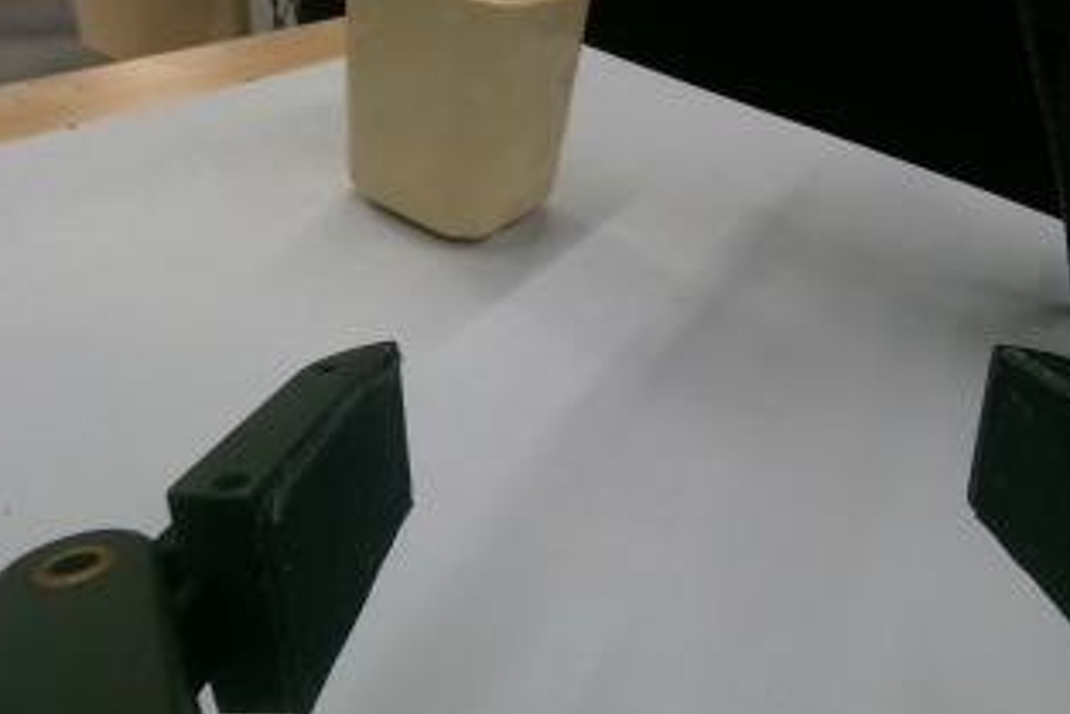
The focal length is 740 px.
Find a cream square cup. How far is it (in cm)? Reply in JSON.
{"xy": [466, 35], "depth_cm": 28.9}
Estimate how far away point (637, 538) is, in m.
0.242
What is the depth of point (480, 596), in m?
0.214
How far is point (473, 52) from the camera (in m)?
0.293
